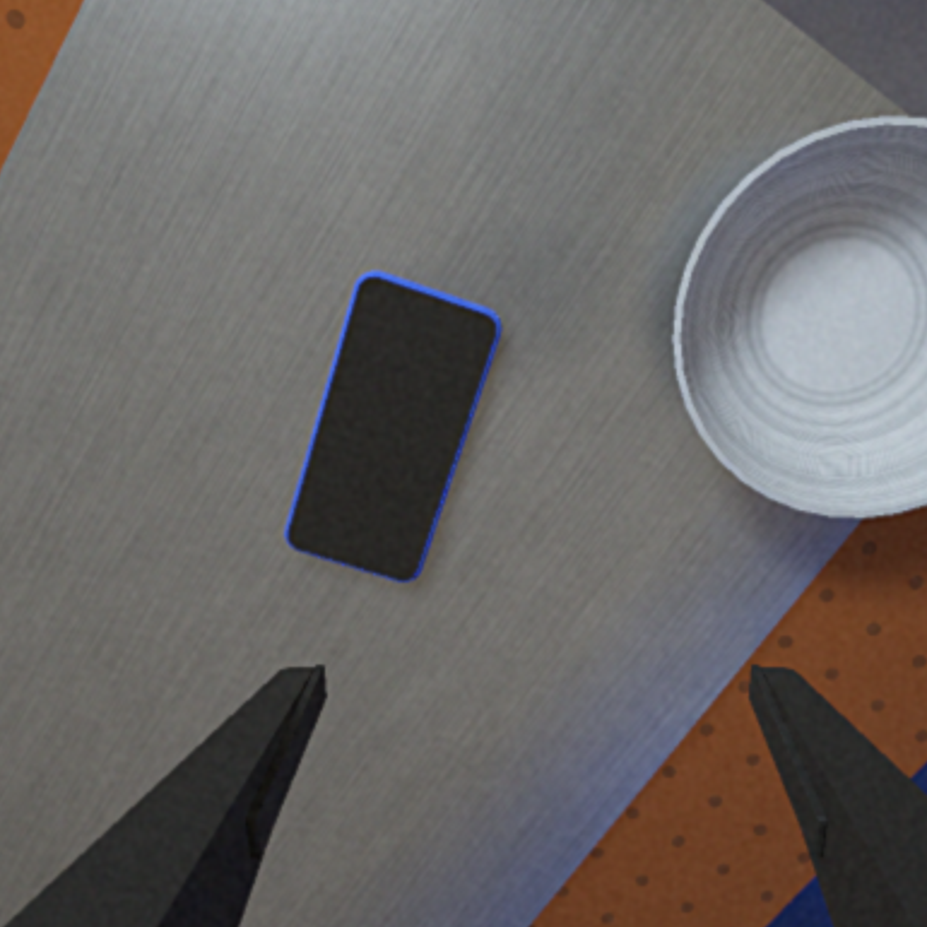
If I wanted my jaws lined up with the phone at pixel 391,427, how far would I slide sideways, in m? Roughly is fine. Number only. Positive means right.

-0.07

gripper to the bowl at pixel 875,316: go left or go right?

right

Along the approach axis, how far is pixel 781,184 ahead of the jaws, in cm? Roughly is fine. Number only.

25

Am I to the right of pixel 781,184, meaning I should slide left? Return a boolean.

False

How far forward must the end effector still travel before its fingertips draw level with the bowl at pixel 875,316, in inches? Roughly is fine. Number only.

10

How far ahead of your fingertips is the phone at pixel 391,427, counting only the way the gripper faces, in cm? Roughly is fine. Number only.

26

